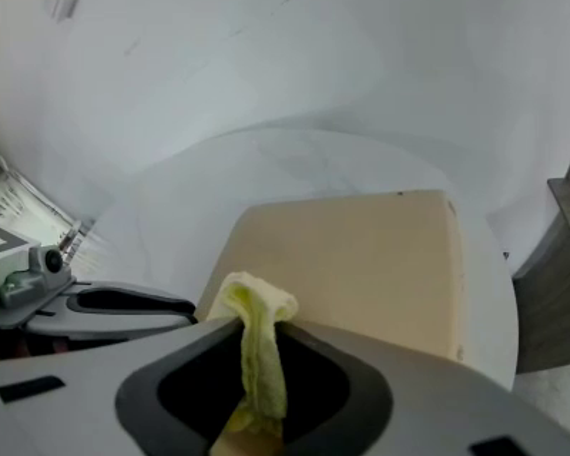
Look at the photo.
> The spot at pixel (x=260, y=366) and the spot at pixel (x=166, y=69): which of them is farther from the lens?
spot at pixel (x=166, y=69)
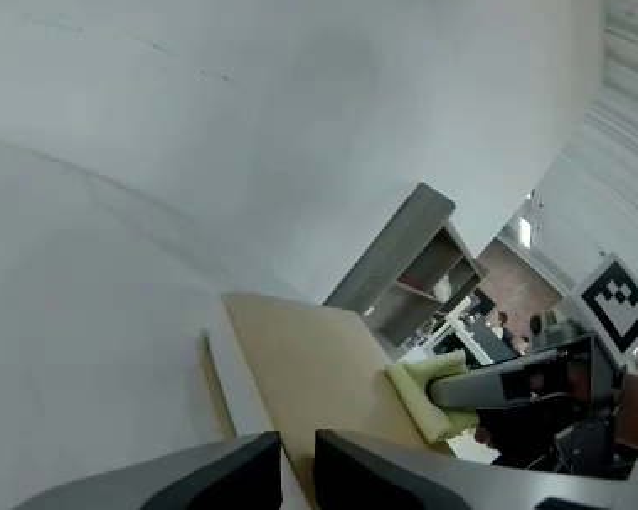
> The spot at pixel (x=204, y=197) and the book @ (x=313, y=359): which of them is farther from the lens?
spot at pixel (x=204, y=197)
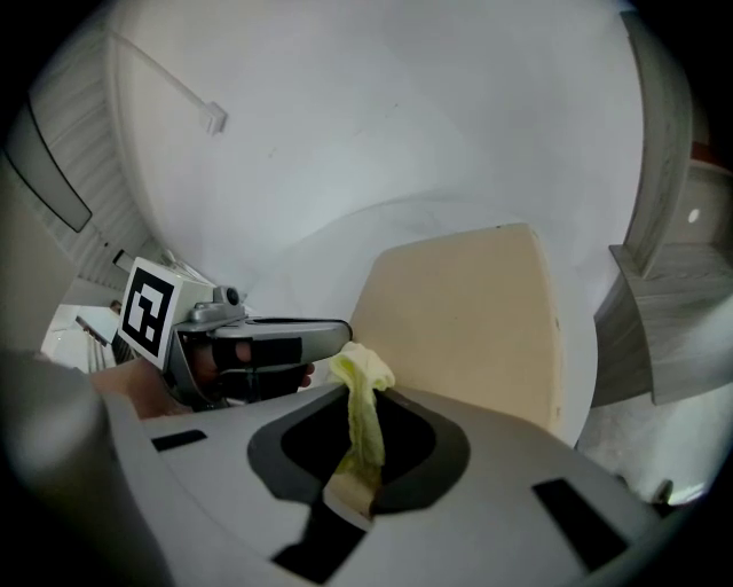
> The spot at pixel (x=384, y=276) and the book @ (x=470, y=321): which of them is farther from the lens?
spot at pixel (x=384, y=276)
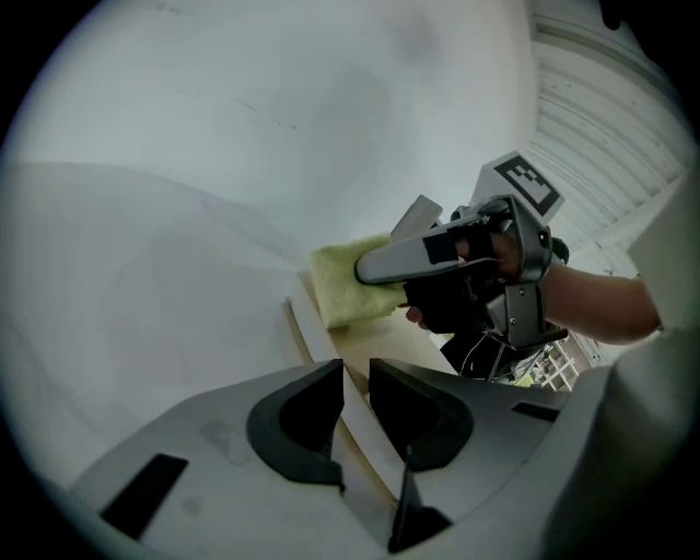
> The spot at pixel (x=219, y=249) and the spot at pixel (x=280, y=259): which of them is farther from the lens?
spot at pixel (x=280, y=259)
